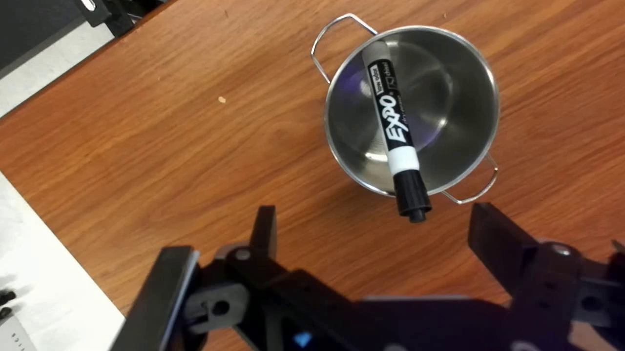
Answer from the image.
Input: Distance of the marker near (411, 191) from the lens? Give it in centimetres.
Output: I'd estimate 19 centimetres.
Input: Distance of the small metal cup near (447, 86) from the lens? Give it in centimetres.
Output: I'd estimate 23 centimetres.
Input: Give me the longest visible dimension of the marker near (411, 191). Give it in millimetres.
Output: It's about 104 millimetres long.
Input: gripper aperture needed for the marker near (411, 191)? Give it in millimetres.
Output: I'd put it at 14 millimetres.
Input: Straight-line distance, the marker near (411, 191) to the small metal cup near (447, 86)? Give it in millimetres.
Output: I'd say 87 millimetres.
